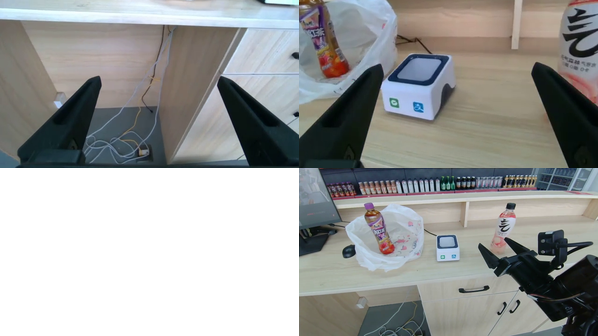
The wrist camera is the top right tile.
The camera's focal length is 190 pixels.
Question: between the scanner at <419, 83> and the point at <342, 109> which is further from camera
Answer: The scanner at <419, 83>.

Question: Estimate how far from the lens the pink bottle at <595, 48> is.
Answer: Approx. 19.9 centimetres.

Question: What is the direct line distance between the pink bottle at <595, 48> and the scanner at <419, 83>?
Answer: Approx. 22.4 centimetres.

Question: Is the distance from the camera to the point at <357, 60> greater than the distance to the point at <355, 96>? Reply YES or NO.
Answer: YES.

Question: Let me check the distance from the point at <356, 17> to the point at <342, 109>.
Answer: Approx. 50.5 centimetres.

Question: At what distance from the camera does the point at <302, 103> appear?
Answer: Approx. 34.7 centimetres.

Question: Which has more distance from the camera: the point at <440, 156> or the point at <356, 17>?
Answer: The point at <356, 17>.

